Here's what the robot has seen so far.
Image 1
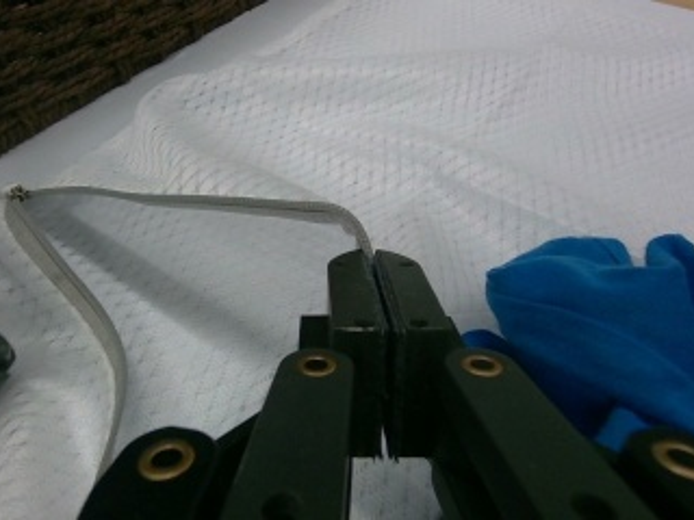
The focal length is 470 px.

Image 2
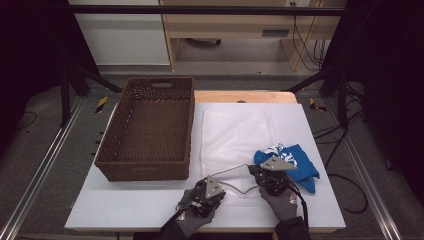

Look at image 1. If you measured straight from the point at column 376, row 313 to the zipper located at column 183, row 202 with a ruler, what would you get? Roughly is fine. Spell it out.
Five inches
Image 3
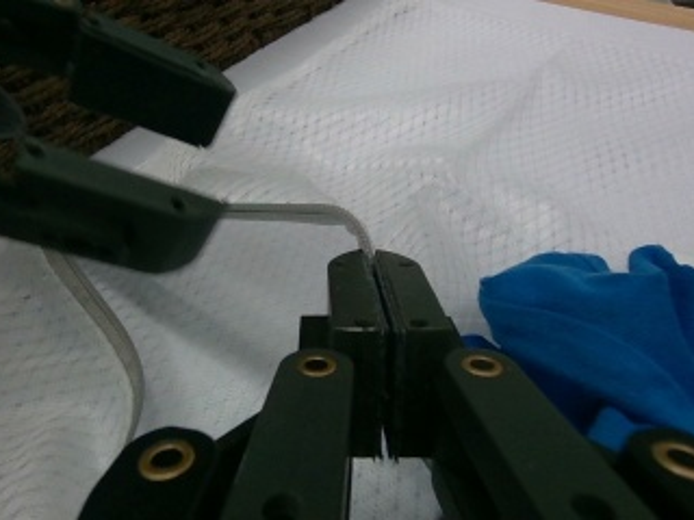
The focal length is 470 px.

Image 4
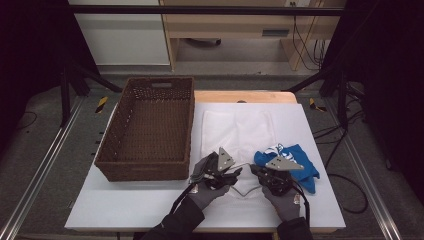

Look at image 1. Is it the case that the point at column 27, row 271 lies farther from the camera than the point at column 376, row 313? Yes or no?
Yes
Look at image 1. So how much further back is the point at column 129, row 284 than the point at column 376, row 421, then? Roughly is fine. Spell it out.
Three inches
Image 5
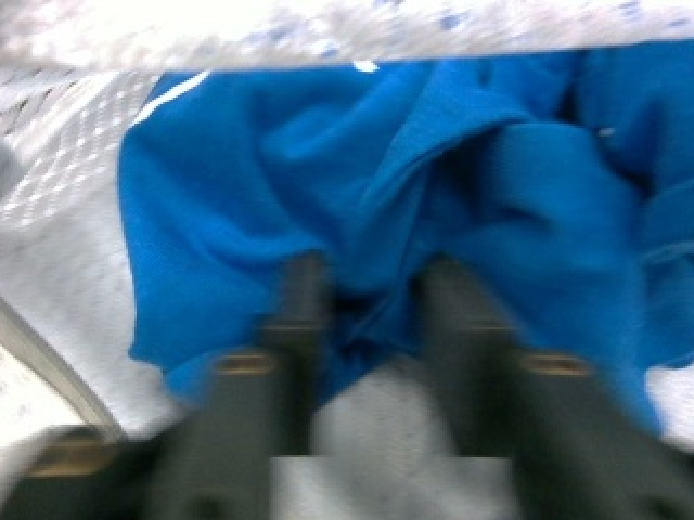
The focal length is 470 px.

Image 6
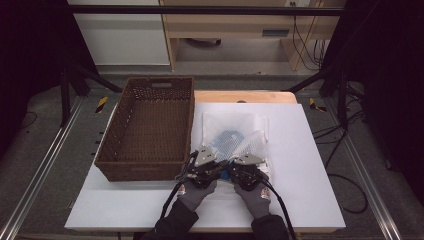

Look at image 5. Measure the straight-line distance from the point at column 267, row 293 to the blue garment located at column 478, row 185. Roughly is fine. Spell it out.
Two inches
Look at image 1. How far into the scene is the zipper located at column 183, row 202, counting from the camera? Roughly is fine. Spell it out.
Seven inches
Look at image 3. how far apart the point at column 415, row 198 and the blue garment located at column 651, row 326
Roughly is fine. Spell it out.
Five inches
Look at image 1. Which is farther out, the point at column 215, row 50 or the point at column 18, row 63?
The point at column 215, row 50
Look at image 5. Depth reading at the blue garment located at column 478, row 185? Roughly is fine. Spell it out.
Four inches
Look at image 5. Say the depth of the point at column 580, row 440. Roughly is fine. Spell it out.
Two inches
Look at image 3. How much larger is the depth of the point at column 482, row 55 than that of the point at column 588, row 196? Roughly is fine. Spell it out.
Three inches
